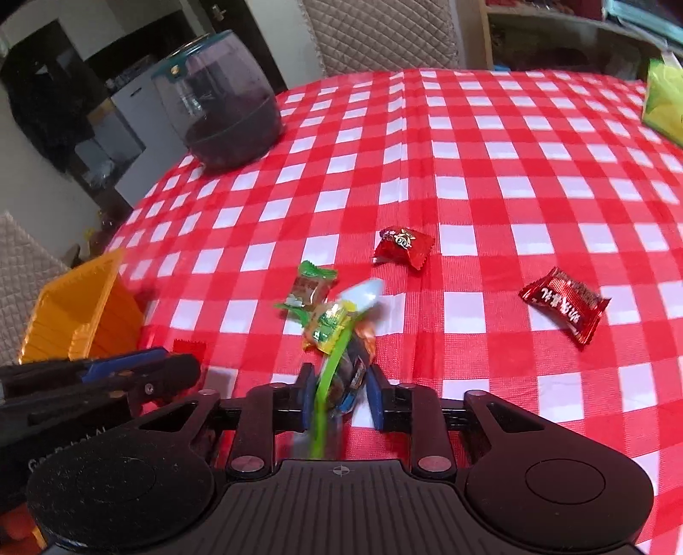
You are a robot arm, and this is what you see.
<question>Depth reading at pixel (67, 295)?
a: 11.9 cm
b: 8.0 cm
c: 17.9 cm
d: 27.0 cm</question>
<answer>d</answer>
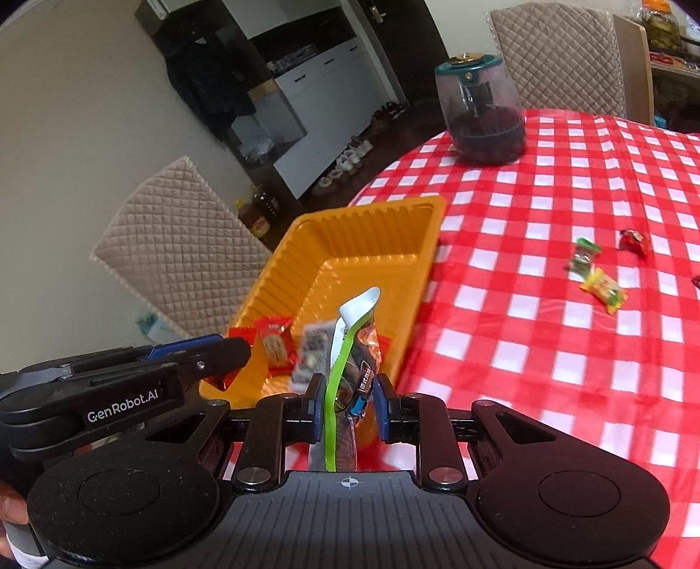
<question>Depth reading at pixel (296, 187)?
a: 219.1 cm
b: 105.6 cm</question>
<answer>a</answer>
